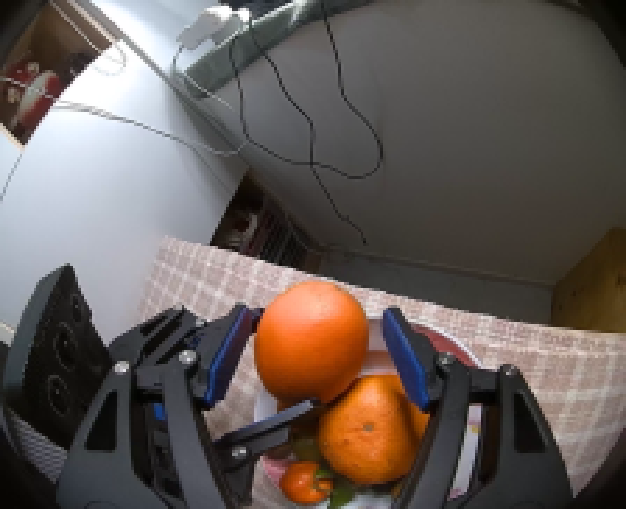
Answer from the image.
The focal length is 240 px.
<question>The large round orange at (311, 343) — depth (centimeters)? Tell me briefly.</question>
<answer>The range from the camera to the large round orange at (311, 343) is 10.7 centimetres.</answer>
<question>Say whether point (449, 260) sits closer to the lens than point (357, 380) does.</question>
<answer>no</answer>
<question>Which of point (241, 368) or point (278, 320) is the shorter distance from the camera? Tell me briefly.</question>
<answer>Comparing how far point (241, 368) and point (278, 320) are from the camera, the nearer is point (278, 320).</answer>
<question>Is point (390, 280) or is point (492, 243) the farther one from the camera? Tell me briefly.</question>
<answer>Comparing point (492, 243) and point (390, 280), the more distant object is point (390, 280).</answer>
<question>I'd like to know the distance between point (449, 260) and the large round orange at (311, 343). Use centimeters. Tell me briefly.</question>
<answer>The distance of point (449, 260) from the large round orange at (311, 343) is about 72.1 centimetres.</answer>
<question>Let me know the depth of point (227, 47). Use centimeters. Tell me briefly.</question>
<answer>In this image, the depth of point (227, 47) is roughly 27.3 centimetres.</answer>
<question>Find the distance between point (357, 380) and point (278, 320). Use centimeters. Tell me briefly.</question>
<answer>The real-world distance between point (357, 380) and point (278, 320) is approximately 6.4 centimetres.</answer>
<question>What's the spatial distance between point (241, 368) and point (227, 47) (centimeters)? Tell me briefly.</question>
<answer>Point (227, 47) lies at a distance from point (241, 368) of about 45.9 centimetres.</answer>
